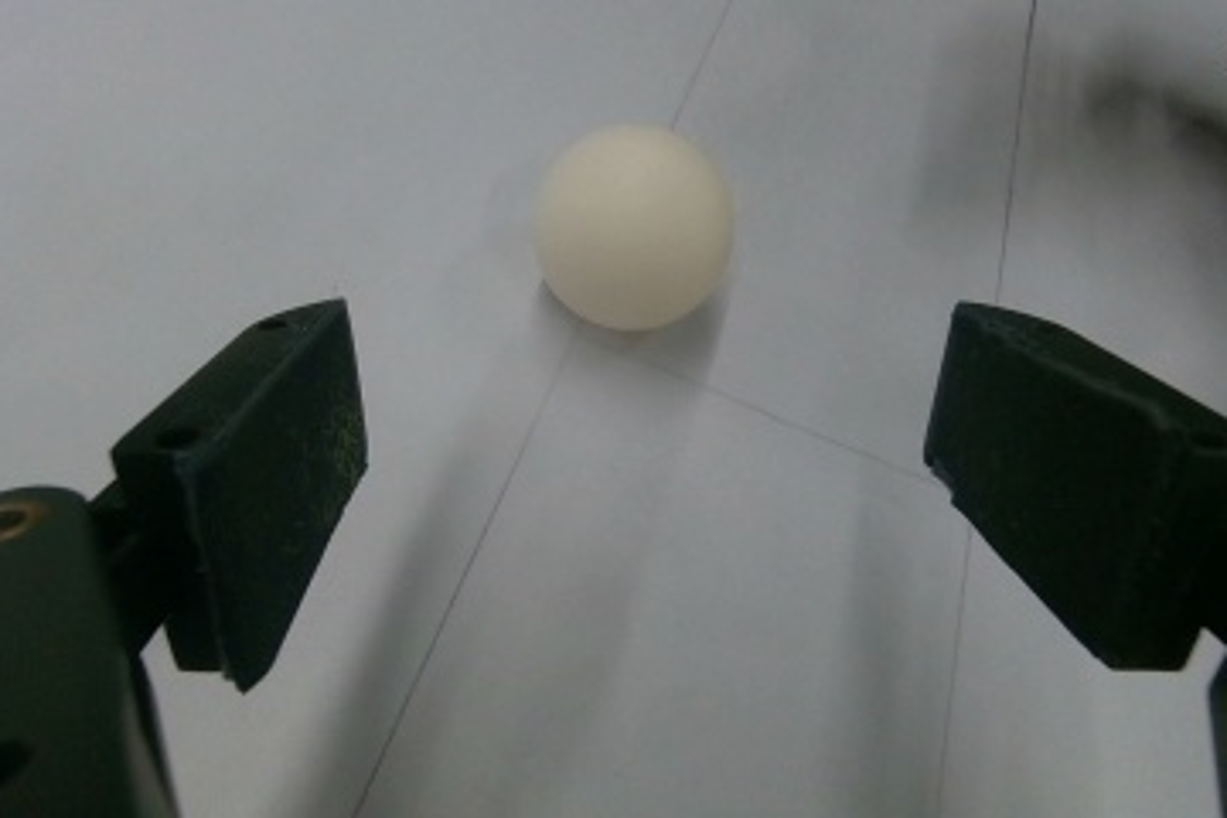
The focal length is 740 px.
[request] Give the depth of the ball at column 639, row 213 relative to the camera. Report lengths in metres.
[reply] Its depth is about 0.131 metres.
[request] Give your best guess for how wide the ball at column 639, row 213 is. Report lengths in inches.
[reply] I'd say 1.4 inches.
